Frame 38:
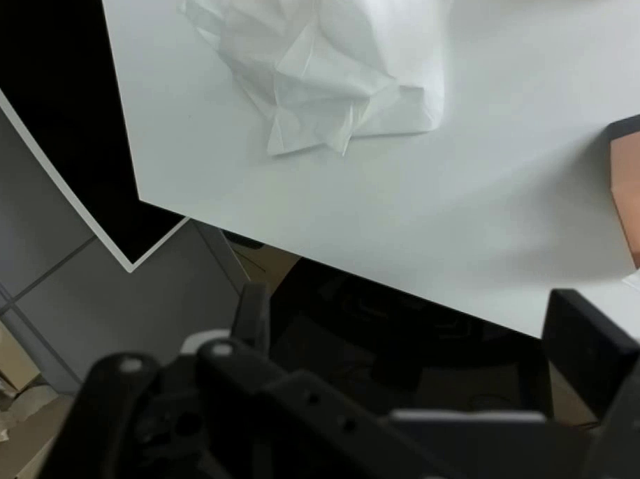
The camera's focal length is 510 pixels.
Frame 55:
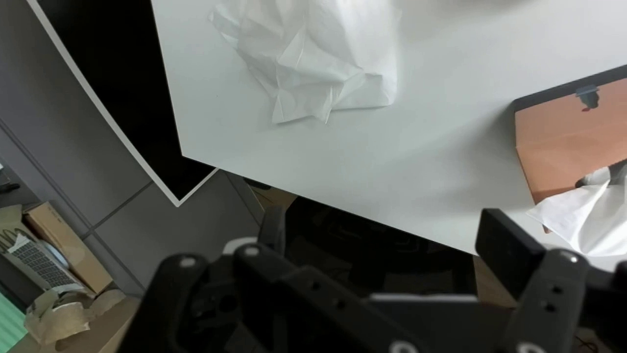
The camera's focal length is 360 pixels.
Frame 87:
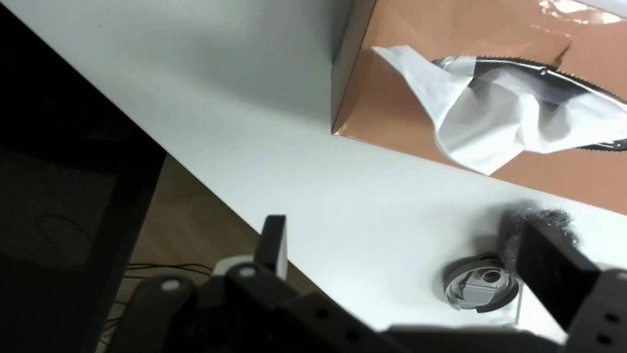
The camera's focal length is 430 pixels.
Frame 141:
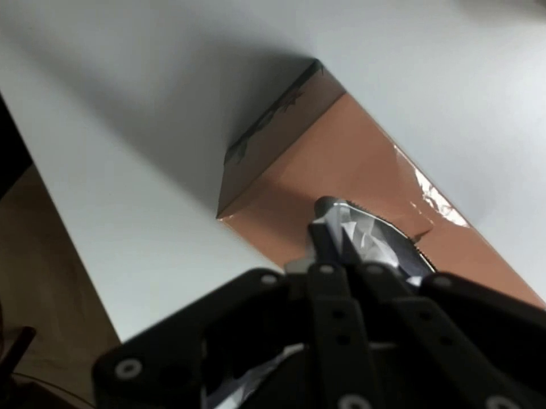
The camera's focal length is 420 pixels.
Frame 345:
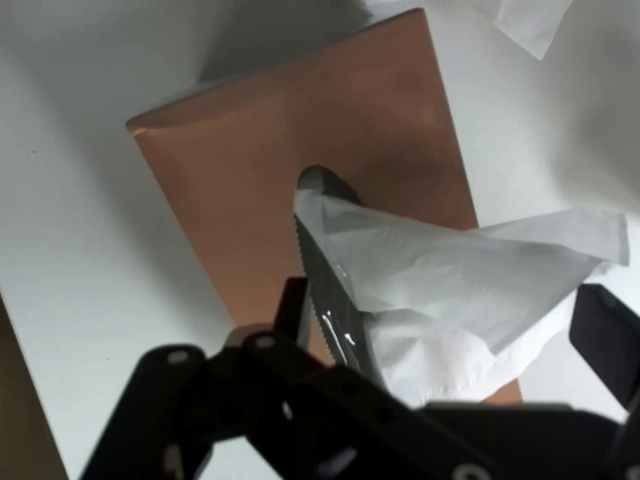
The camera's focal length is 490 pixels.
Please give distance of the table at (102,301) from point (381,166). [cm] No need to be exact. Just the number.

25

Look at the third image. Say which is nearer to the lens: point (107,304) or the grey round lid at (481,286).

point (107,304)

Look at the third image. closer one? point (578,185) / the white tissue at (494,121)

white tissue at (494,121)

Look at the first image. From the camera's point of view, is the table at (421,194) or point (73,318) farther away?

point (73,318)

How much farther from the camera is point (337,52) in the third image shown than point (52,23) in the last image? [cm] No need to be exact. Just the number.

9

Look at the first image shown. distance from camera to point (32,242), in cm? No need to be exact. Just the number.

122

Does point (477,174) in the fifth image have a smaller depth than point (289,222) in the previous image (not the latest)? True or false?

False.

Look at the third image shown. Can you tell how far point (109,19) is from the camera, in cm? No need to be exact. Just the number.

37

